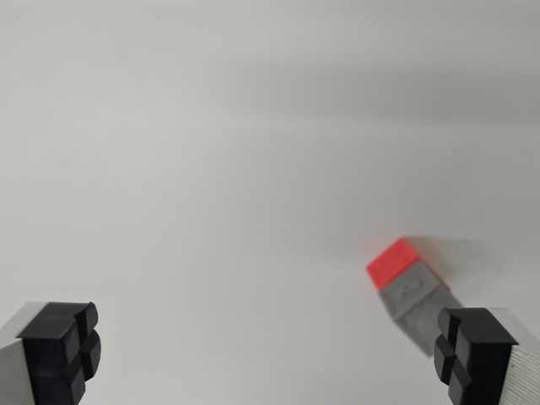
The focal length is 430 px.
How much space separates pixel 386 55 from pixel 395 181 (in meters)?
0.128

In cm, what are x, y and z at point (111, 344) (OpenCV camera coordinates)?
(-19.1, 16.3, 49.8)

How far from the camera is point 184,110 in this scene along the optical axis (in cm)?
43.3

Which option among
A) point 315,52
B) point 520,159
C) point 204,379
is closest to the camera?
point 315,52

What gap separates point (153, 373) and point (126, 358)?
36 mm

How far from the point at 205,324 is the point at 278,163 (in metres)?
0.205

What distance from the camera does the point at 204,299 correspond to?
1.592 ft

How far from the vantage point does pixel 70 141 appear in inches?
17.31

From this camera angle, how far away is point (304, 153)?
0.445 meters

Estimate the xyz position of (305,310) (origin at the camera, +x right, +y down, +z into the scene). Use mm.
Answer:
(32, 123, 490)

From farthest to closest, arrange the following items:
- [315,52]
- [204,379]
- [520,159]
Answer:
[204,379] > [520,159] > [315,52]

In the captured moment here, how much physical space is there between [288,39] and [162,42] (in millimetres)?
123

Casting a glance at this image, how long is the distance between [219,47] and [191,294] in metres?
0.265

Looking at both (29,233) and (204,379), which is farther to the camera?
(204,379)

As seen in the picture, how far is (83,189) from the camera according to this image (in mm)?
452

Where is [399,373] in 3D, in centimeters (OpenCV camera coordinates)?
(14.6, 20.2, 51.2)

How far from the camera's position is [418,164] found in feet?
1.473

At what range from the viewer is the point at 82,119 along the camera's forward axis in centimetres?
43.5

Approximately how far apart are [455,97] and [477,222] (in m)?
0.137

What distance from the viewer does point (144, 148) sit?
44.2 centimetres

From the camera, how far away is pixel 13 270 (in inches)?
18.66

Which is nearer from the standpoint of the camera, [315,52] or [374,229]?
[315,52]
